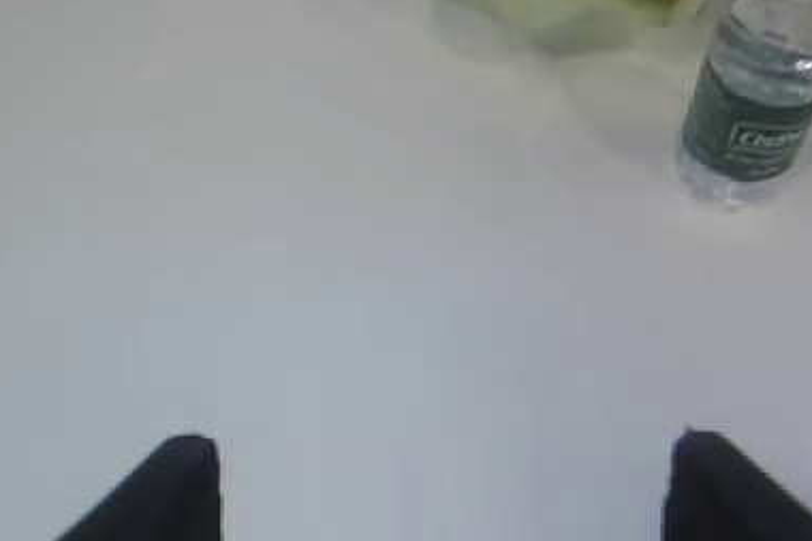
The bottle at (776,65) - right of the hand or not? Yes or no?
yes

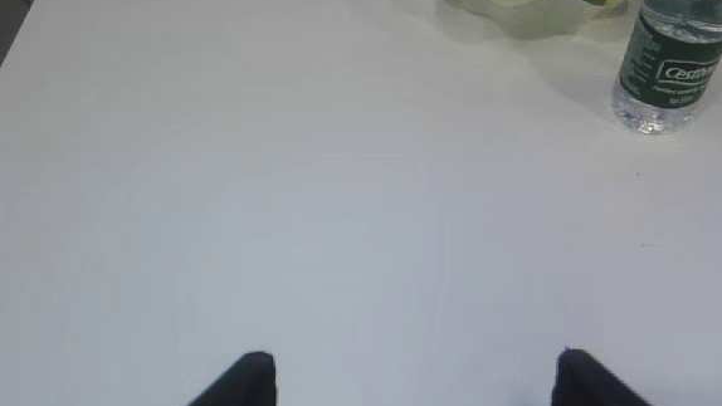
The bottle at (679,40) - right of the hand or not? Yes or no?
yes

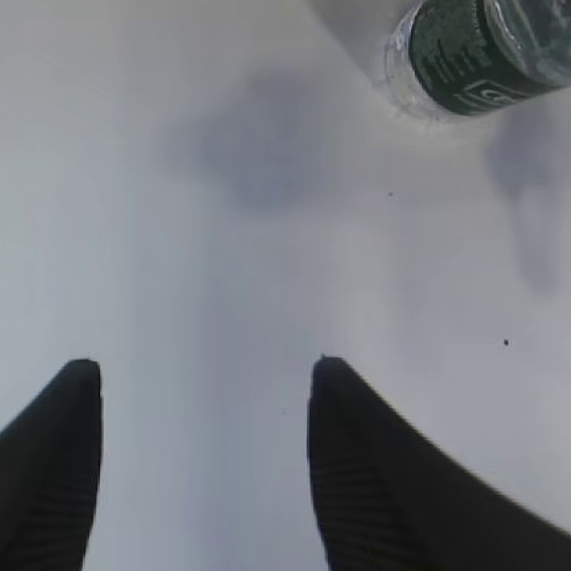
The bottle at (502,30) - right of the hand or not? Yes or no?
yes

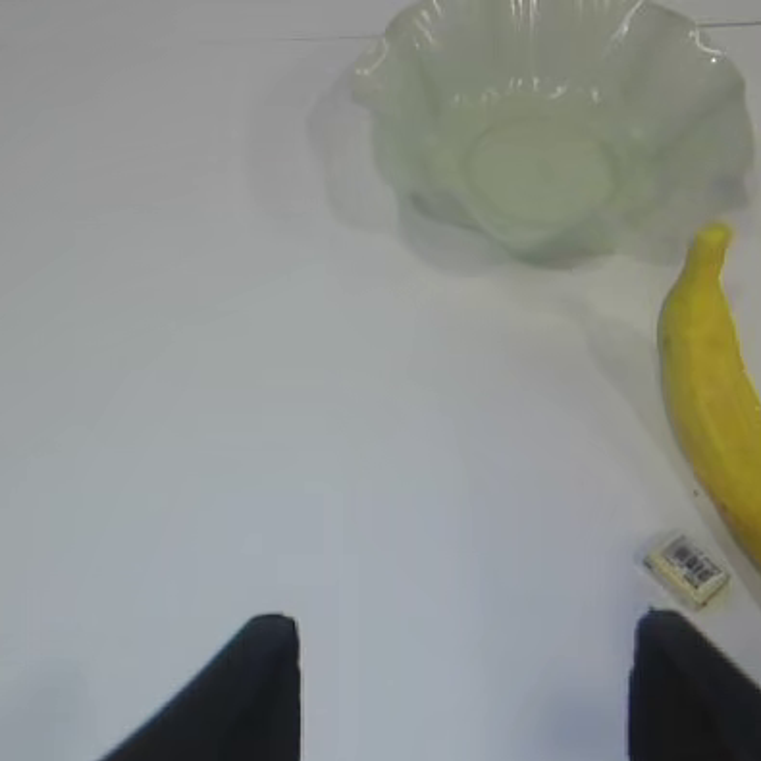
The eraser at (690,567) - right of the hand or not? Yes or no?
yes

